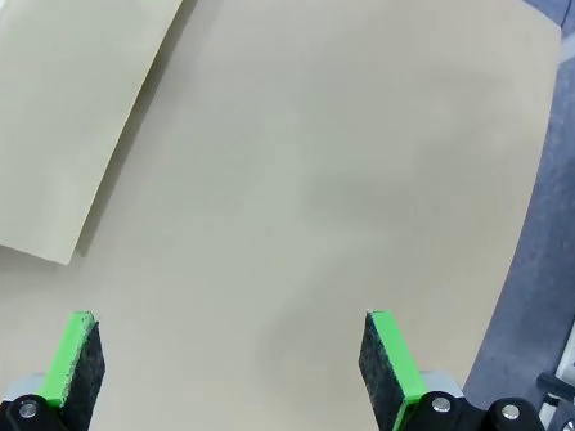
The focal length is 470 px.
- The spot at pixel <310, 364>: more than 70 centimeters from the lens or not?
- No.
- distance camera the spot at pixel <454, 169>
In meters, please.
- Its depth is about 0.393 meters.
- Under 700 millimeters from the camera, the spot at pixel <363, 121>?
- Yes.
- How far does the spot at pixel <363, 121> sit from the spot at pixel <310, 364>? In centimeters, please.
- Roughly 20.9 centimeters.
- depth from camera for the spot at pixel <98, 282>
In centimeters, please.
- Its depth is about 36.2 centimeters.
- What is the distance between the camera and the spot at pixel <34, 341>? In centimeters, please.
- I'd estimate 35.5 centimeters.
